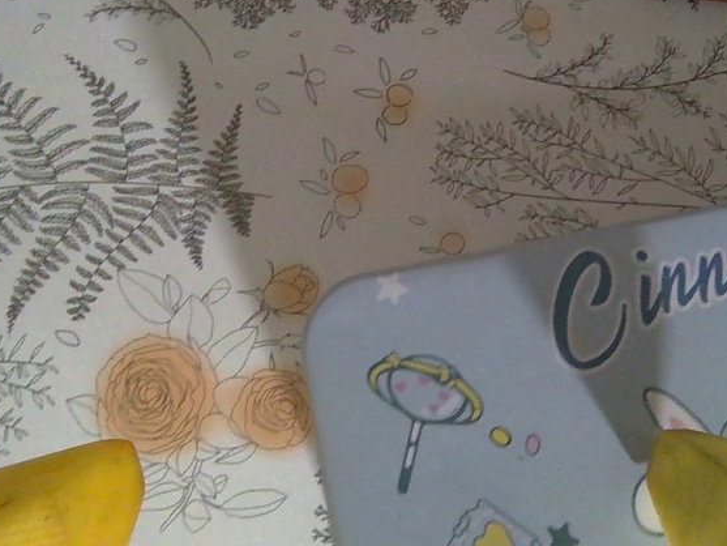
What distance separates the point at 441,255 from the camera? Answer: about 17.7 cm
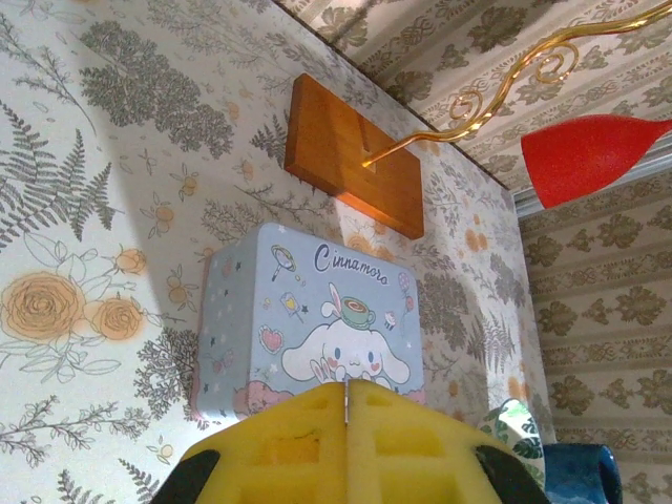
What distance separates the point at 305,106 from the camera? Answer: about 42.6 cm
